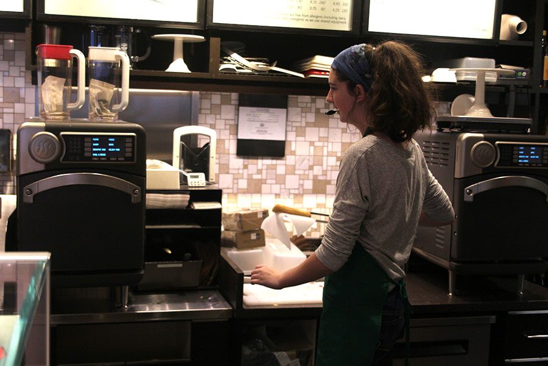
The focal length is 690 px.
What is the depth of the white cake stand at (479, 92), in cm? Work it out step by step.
Edge pixels: (450, 70), (513, 70)
Real span ≈ 27.3 cm
Span in the image = 513 − 450 = 63 px
Depth = focal length × real span ÷ span in the image = 690 × 27.3 ÷ 63 = 299.0 cm
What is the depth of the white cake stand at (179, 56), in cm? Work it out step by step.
Edge pixels: (151, 38), (205, 38)
Real span ≈ 22.4 cm
Span in the image = 205 − 151 = 54 px
Depth = focal length × real span ÷ span in the image = 690 × 22.4 ÷ 54 = 286.2 cm
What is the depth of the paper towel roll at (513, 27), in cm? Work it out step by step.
Edge pixels: (500, 27), (527, 27)
Real span ≈ 13.2 cm
Span in the image = 527 − 500 = 27 px
Depth = focal length × real span ÷ span in the image = 690 × 13.2 ÷ 27 = 337.3 cm
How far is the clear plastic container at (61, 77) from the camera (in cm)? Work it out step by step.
Edge pixels: (60, 44), (60, 120)
Real span ≈ 27.2 cm
Span in the image = 120 − 44 = 76 px
Depth = focal length × real span ÷ span in the image = 690 × 27.2 ÷ 76 = 246.9 cm
